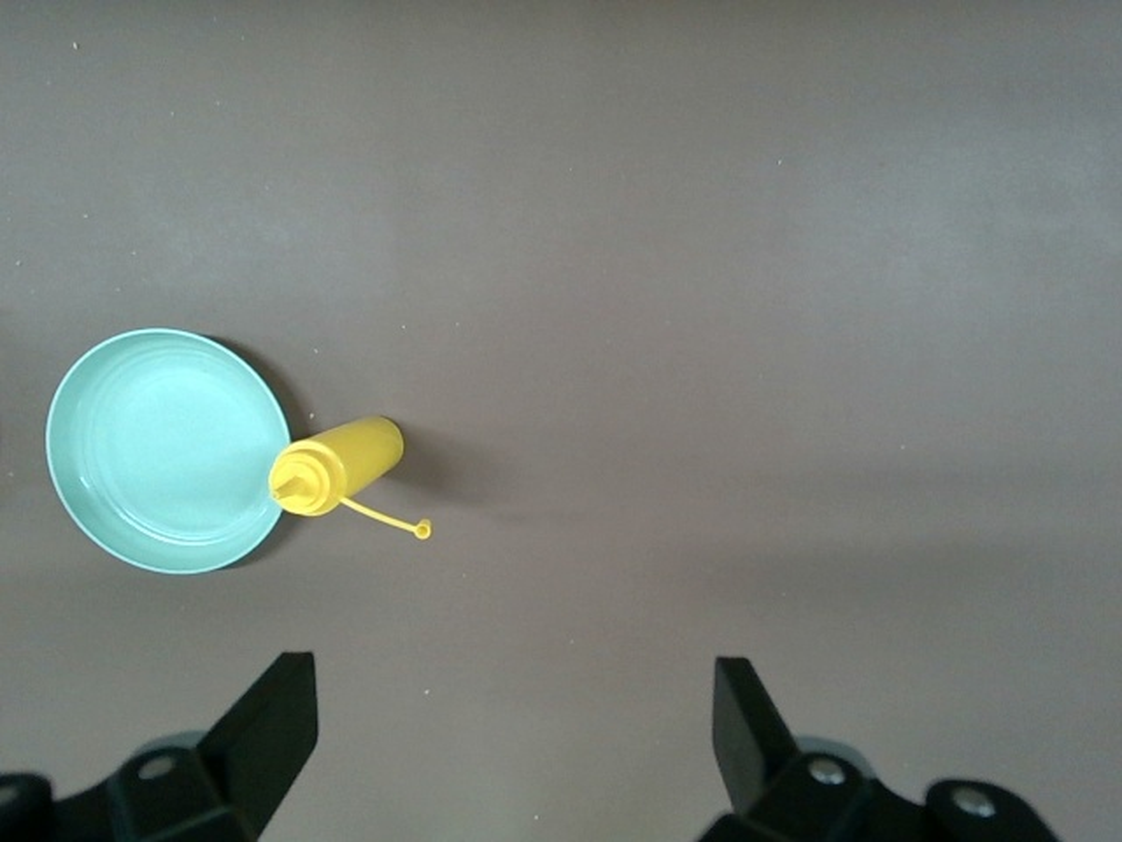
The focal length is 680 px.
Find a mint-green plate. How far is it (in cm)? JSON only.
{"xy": [165, 428], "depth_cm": 54.9}
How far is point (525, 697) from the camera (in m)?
0.579
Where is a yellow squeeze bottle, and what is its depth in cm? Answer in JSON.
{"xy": [325, 469], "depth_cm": 39.7}
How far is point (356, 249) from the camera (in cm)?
52.9
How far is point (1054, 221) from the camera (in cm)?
50.9
